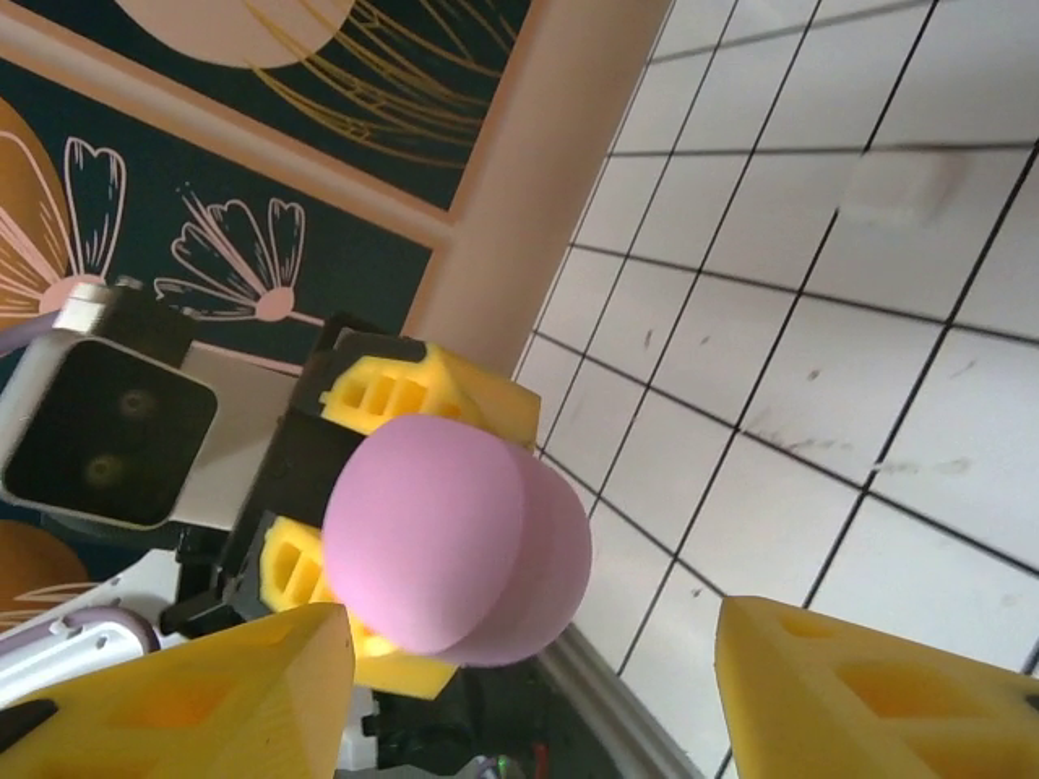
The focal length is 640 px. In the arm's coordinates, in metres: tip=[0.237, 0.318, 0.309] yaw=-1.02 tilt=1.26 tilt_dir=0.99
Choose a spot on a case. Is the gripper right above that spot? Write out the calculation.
Case: at (447, 537)
Where the gripper would land: right of the picture
Offset right in the picture ≈ -0.016 m
Offset up in the picture ≈ 0.018 m
Picture right, in the arm's axes = (cos(yaw), sin(yaw)) = (cos(-1.02), sin(-1.02)) = (0.523, -0.852)
Picture up, in the arm's axes = (-sin(yaw), cos(yaw)) = (0.852, 0.523)
Move = offset right · picture right + offset up · picture up = -0.016 · (0.523, -0.852) + 0.018 · (0.852, 0.523) = (0.007, 0.023) m
New position = tip + move = (0.237, 0.318) + (0.007, 0.023) = (0.244, 0.341) m
Length of the move = √(0.007² + 0.023²) = 0.024 m
Lined up (within 0.02 m)? 0.024 ≥ 0.02, so no
